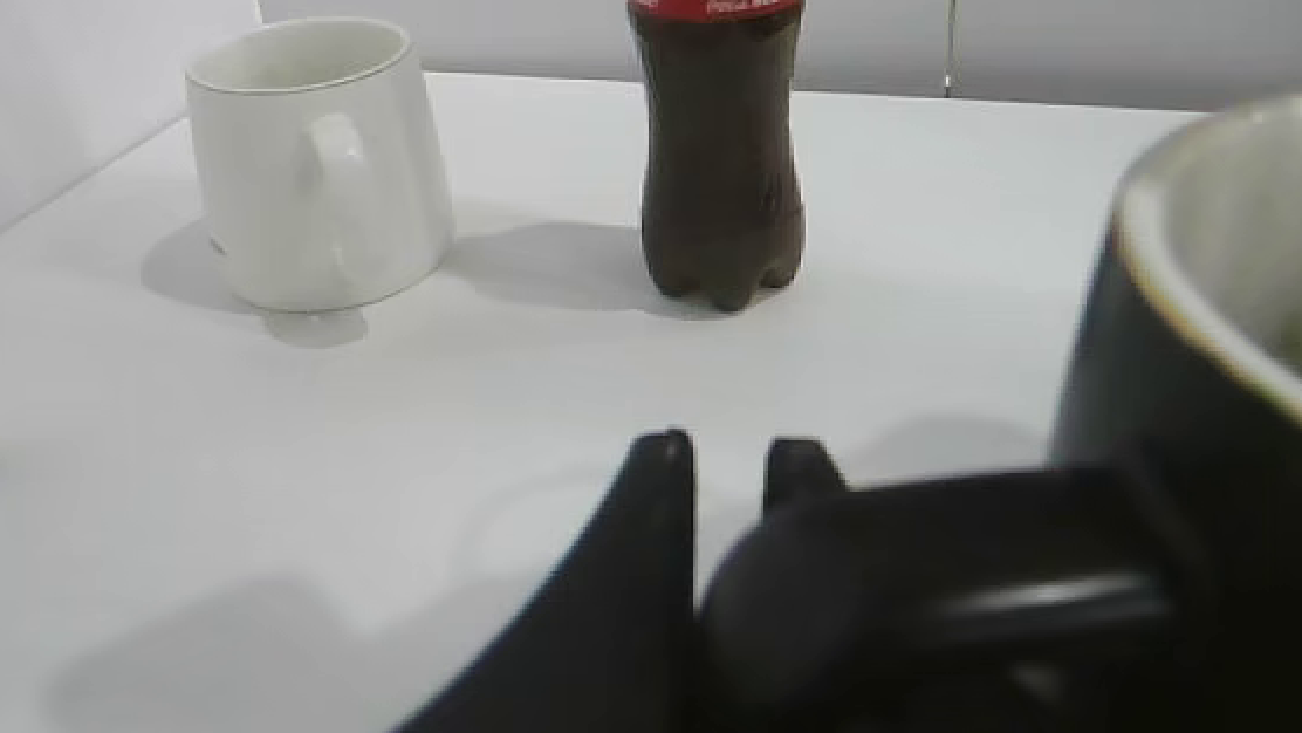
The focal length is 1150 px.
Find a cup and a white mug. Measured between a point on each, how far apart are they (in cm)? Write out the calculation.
Cup: pixel (1286, 462), depth ≈ 6.5 cm
White mug: pixel (314, 167), depth ≈ 40.2 cm
Difference in the image plane ≈ 17.0 cm
Depth difference = 40.2 − 6.5 = 33.7 cm
Total distance = √(difference in the image plane² + depth difference²) = √(17.0² + 33.7²) = 37.7 cm
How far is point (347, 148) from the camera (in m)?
0.40
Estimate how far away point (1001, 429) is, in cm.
36.2
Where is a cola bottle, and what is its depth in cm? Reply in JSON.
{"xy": [717, 85], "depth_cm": 39.1}
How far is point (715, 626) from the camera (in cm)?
7.6
